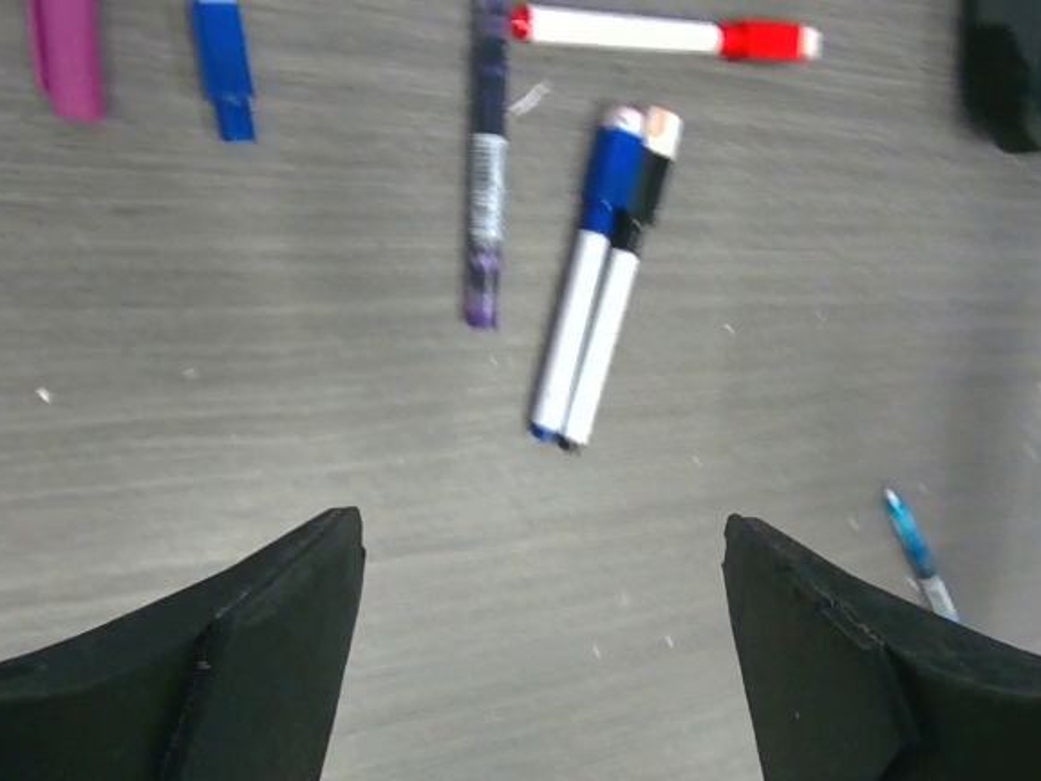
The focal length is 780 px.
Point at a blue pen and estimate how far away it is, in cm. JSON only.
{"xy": [620, 134], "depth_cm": 24.6}
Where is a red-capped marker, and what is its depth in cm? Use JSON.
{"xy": [754, 40], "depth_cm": 25.8}
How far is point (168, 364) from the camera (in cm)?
21.9
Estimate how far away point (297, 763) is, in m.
0.112
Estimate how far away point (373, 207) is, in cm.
23.2
